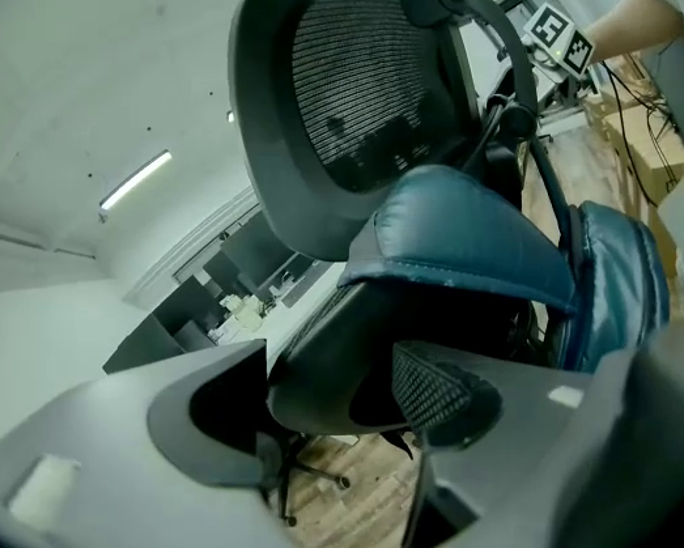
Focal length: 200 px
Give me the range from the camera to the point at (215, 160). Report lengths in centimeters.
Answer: 275.1
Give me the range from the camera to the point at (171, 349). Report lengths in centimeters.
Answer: 81.5
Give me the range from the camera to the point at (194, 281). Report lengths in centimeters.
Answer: 111.2
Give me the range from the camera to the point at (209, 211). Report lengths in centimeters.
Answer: 284.3
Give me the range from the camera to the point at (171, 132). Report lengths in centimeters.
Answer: 181.6
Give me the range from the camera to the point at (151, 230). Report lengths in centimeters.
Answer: 234.3
